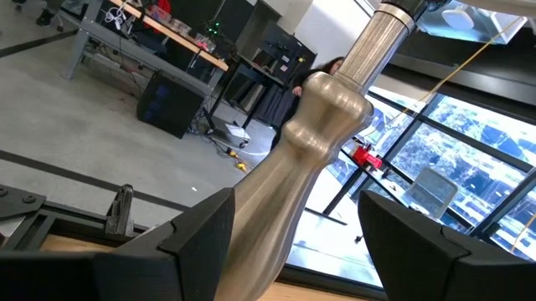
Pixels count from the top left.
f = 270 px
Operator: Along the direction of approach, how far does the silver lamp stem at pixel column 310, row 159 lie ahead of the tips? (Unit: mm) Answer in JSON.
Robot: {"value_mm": 30}
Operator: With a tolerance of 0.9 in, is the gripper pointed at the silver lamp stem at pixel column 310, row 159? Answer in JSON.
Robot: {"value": true}
